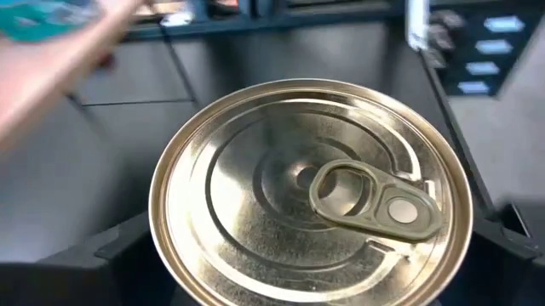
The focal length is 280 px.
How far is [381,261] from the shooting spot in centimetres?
6.8

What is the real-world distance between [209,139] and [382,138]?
56 millimetres

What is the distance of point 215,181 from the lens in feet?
0.27

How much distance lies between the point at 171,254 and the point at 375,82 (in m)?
0.37

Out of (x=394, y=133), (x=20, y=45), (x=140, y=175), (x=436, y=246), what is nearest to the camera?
(x=436, y=246)

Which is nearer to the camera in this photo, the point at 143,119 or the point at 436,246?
the point at 436,246

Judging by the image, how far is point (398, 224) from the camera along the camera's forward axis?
0.231 ft

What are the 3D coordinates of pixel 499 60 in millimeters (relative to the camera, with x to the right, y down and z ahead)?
(397, -168, 482)

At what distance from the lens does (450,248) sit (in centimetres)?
6.6

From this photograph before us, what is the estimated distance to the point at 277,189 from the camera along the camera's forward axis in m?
0.08

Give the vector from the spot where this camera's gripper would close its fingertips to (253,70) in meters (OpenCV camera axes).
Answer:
(-0.044, -0.151, 0.319)

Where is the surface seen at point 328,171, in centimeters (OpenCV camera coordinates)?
(1.6, 0.5, 8.2)

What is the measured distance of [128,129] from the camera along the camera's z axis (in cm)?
37.8

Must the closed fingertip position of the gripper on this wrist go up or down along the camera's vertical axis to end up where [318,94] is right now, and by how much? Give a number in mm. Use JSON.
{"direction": "up", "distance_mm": 40}

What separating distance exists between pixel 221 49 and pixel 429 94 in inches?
13.37

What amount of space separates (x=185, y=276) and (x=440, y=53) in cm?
56.5

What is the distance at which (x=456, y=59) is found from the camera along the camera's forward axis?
1.607 feet

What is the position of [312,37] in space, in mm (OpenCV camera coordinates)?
(64, -203, 474)

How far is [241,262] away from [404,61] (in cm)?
41.7

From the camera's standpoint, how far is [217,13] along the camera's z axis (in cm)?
53.1

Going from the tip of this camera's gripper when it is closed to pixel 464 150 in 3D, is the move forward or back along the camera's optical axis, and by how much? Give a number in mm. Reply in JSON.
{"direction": "forward", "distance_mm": 173}

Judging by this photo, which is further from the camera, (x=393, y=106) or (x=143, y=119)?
(x=143, y=119)

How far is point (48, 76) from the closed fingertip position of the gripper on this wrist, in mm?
201

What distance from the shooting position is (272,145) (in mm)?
90

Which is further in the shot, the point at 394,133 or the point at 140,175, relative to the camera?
the point at 140,175

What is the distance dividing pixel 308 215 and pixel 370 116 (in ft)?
0.13

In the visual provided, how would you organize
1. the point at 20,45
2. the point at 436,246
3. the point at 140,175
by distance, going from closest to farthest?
1. the point at 436,246
2. the point at 20,45
3. the point at 140,175
